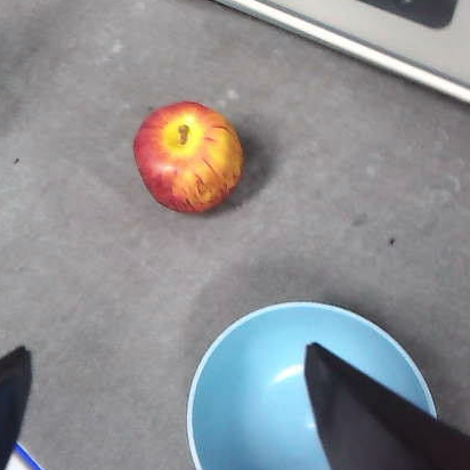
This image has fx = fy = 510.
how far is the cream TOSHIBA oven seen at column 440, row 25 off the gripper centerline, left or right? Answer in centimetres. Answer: Right 16.3 cm.
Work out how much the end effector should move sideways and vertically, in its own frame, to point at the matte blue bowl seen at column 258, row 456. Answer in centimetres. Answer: Right 5.1 cm; down 15.0 cm.
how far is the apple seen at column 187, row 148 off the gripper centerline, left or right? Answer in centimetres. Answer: Right 1.3 cm.
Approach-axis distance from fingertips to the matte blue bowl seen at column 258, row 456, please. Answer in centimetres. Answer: 12.4 cm.
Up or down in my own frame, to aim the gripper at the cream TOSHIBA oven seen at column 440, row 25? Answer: Up.
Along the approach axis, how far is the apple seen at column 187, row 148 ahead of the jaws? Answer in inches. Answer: 8.9 in.
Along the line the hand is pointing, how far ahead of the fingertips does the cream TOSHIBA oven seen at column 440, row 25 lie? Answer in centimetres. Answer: 23.0 cm.
